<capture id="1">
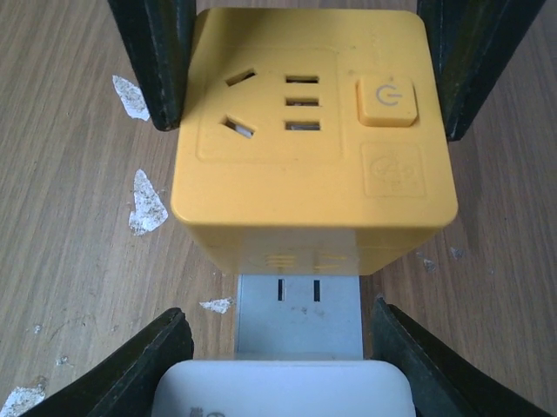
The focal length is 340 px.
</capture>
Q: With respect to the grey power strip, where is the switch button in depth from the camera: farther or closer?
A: closer
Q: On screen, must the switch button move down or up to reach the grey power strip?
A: down
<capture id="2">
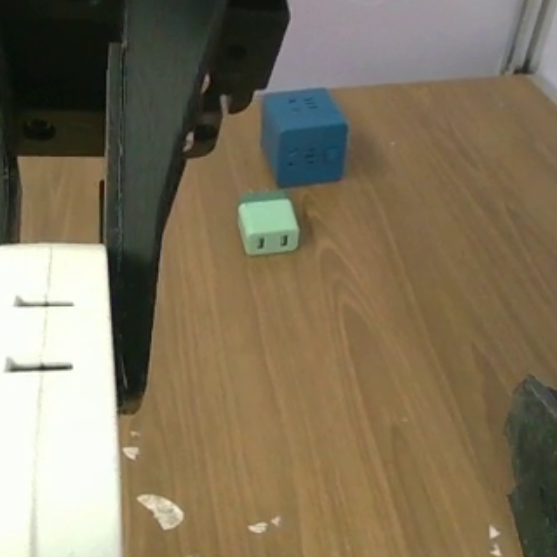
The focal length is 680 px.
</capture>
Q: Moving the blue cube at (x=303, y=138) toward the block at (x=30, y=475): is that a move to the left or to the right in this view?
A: left
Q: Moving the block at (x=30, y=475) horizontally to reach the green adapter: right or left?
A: right
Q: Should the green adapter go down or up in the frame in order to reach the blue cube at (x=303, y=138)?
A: up
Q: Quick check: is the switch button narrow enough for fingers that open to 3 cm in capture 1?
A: yes
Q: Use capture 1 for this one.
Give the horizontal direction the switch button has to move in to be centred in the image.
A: left
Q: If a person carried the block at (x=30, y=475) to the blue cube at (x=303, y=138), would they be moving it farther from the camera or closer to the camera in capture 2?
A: farther
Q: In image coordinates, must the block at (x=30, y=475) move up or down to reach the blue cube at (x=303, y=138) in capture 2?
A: up
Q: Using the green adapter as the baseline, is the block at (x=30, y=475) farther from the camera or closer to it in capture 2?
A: closer
